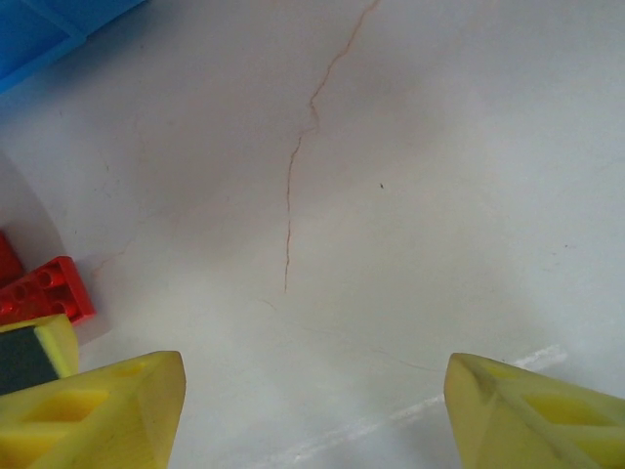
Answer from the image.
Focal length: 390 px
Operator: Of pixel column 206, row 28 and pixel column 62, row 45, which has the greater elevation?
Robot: pixel column 62, row 45
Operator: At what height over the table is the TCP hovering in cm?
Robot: 8
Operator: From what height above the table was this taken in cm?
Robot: 17
